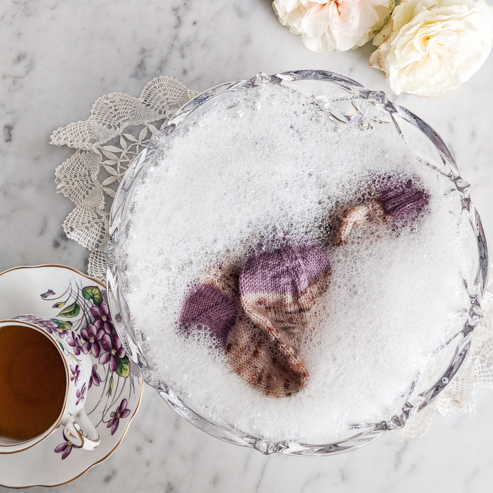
i need the depth for the speckled knitted sock at column 243, row 336
[1] 27.4 centimeters
[2] 38.4 centimeters
[3] 19.5 centimeters
[4] 13.9 centimeters
[2]

How far is the spot at column 353, row 93 to the crystal glass bowl at column 339, row 112? I need it in centimeters.
1.5 centimeters

What's the camera depth reading for the crystal glass bowl at column 339, row 112?
[1] 38.1 centimeters
[2] 55.2 centimeters
[3] 26.3 centimeters
[4] 18.1 centimeters
[1]

depth of the knitted sock at column 284, row 295
[1] 38.9 centimeters
[2] 6.1 centimeters
[3] 21.0 centimeters
[4] 11.3 centimeters
[1]

